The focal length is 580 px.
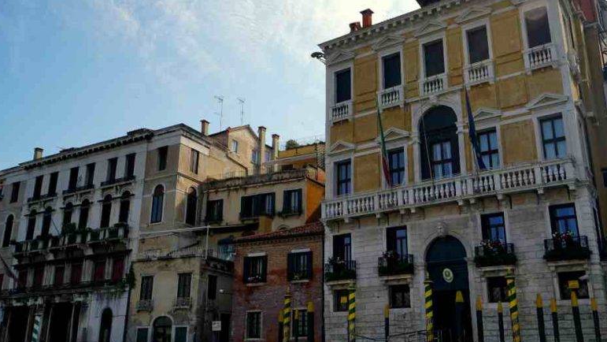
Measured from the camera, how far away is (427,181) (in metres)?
22.5

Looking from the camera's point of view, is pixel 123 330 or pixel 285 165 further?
pixel 285 165

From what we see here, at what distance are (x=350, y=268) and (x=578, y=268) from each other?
8723 millimetres

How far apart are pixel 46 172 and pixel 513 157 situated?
33.6 metres

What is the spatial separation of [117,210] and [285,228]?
1230cm

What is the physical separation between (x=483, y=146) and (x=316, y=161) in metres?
17.8

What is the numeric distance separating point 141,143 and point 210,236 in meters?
8.32

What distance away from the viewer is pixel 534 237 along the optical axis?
19.9 metres

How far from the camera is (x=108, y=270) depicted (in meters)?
35.9

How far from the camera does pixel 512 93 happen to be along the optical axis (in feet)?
72.3

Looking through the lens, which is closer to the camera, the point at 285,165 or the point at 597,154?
the point at 597,154

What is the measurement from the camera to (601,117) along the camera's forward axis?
78.2ft

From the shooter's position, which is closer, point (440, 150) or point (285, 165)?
point (440, 150)

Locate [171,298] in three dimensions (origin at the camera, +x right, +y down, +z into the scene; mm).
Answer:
(-6805, 6563, 30357)

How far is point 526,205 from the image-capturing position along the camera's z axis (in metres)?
20.3

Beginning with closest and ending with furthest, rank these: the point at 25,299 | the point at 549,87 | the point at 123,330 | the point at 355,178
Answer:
the point at 549,87
the point at 355,178
the point at 123,330
the point at 25,299

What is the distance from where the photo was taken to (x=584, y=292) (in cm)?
1853

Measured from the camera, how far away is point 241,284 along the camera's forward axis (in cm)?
2714

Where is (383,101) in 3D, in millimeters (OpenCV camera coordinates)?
(3509, -3070, 25452)

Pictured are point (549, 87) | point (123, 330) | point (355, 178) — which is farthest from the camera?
point (123, 330)

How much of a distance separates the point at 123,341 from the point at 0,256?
15.6 m

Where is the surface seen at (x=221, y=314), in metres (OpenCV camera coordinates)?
(-4.28, 7.51, 30.75)

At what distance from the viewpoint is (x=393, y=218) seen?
23.3 meters
